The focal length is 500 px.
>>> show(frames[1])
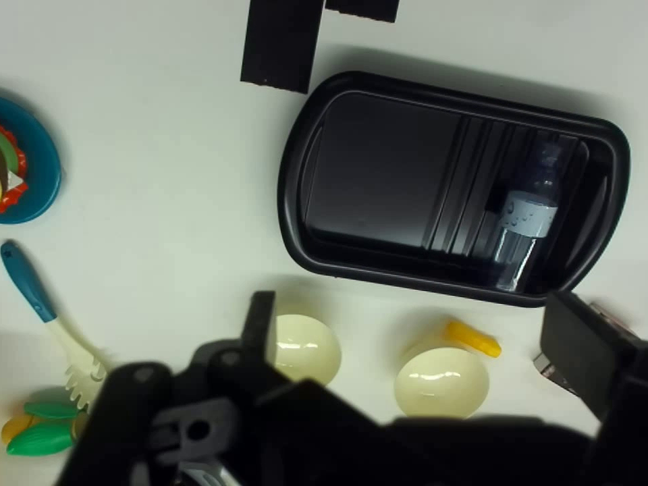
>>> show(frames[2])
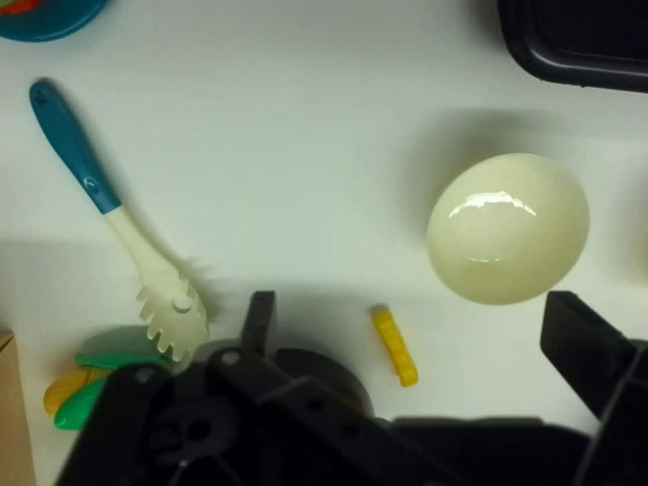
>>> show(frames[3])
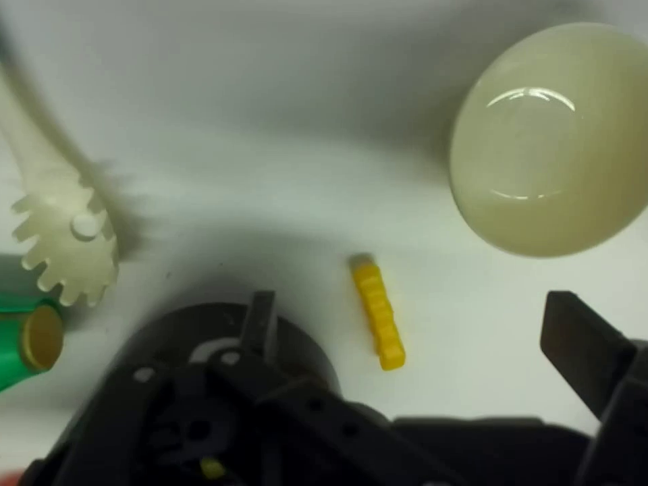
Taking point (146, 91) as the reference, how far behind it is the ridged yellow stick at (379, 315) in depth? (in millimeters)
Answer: about 34 mm
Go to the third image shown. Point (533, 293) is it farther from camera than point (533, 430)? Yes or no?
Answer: yes
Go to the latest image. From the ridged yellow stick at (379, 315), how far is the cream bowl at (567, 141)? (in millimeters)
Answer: about 106 mm
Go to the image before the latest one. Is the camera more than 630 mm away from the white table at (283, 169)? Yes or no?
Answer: no
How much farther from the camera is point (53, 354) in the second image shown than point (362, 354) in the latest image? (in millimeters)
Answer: 66 mm
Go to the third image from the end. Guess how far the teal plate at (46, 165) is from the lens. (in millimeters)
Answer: about 360 mm
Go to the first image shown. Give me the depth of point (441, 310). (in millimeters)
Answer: about 439 mm
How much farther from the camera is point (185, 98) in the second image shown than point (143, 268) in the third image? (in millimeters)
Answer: 39 mm
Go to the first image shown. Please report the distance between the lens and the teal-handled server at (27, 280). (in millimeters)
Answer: about 399 mm
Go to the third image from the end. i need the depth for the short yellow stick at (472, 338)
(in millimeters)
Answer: about 437 mm
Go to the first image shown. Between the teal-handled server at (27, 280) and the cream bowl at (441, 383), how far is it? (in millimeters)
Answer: about 360 mm
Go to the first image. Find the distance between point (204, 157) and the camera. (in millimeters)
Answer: about 375 mm
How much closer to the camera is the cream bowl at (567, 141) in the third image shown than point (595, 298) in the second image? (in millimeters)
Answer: 110 mm
